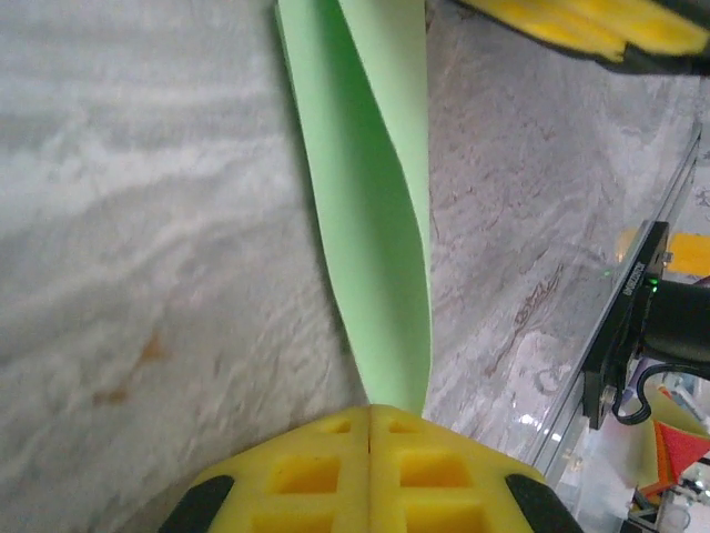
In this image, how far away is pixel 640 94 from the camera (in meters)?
0.256

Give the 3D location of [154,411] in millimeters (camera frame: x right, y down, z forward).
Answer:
(-31, 22, 65)

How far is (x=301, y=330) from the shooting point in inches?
3.32

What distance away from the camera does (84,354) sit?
2.21 inches

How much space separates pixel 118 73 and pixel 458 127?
0.083m

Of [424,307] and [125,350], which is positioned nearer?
[125,350]

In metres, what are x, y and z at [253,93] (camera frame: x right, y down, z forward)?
(-0.017, -0.027, 0.067)

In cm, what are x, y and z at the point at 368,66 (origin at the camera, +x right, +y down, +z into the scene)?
(0.2, -3.7, 8.0)

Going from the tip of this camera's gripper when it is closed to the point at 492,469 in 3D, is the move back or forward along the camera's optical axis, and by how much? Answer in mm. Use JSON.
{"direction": "back", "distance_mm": 29}

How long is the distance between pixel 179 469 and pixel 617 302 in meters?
0.324

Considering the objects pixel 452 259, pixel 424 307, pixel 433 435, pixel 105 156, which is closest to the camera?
pixel 105 156

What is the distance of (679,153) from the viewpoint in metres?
0.420

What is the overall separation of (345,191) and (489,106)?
64 mm

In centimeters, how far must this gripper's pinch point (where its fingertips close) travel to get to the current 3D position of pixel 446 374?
4.8

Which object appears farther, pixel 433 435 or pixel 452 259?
pixel 452 259

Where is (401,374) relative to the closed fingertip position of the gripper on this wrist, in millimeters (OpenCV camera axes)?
(8, -9, 11)

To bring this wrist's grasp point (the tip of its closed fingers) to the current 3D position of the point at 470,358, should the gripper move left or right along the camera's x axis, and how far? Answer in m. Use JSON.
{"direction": "right", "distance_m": 0.035}

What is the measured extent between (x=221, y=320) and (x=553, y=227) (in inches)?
6.08

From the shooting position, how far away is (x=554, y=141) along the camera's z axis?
165mm

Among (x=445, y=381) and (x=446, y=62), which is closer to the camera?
(x=446, y=62)

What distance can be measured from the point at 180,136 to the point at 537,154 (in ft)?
0.433

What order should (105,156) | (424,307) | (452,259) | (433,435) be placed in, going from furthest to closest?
(452,259) > (424,307) > (433,435) > (105,156)

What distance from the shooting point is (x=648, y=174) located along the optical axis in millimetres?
319

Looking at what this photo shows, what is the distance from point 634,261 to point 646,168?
7.4 cm

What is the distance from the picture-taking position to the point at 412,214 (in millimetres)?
94

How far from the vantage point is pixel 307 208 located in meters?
0.080

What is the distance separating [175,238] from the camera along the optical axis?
0.062 metres
